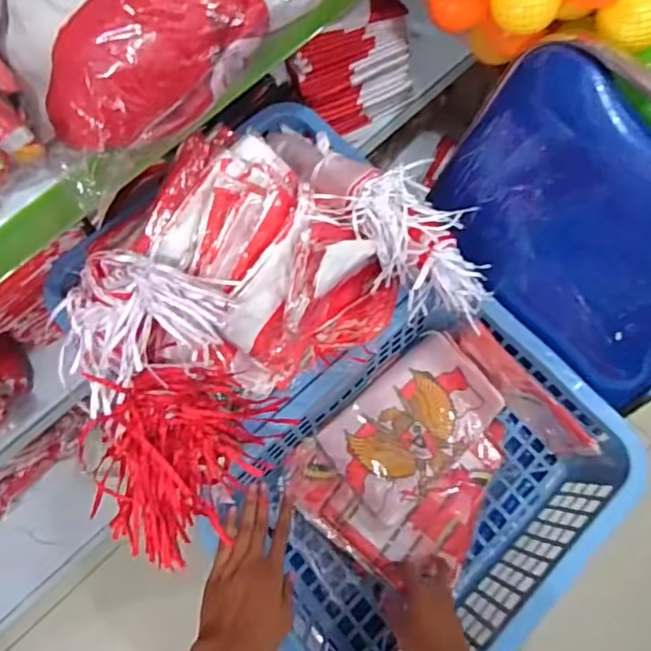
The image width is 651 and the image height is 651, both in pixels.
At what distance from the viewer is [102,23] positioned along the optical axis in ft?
1.29

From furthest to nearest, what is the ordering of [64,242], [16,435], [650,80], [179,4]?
1. [16,435]
2. [64,242]
3. [650,80]
4. [179,4]

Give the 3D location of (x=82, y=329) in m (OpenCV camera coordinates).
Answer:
(-0.216, 0.000, 0.502)

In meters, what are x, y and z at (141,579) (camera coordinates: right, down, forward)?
(-0.385, 0.523, 1.262)

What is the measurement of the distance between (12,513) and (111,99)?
0.95 meters

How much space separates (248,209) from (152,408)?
0.23 metres

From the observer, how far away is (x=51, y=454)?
108.1 cm

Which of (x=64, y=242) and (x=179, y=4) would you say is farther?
(x=64, y=242)

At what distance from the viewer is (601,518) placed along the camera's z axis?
60.2 cm

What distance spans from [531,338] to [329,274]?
25.6 centimetres

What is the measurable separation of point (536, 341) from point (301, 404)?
280mm

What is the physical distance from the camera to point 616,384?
0.64 m

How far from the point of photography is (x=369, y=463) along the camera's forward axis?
709mm

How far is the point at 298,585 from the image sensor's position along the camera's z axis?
709mm

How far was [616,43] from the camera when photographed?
1.510 ft

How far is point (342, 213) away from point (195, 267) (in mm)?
172

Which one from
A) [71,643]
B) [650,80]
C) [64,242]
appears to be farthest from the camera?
[71,643]

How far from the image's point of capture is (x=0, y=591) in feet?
3.71

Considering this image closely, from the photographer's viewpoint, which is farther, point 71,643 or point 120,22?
point 71,643

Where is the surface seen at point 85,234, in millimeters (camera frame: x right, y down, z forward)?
(-299, -117, 688)

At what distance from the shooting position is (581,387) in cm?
63.9

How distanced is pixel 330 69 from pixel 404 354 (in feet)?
1.31
